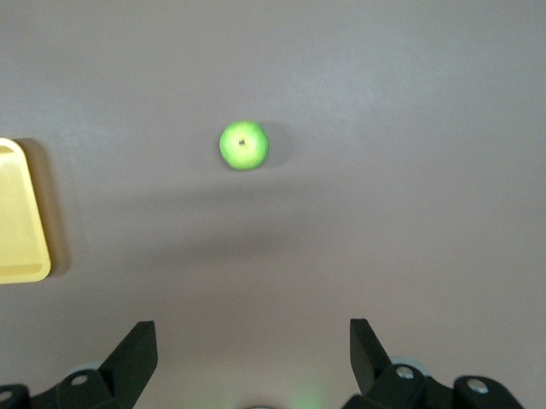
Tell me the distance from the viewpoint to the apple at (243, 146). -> About 19.5 in.
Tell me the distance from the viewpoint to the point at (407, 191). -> About 21.9 in.
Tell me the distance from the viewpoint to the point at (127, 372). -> About 4.7 in.
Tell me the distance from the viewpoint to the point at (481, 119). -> About 20.6 in.
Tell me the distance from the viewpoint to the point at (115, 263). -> About 24.5 in.
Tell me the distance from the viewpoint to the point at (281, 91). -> About 21.1 in.
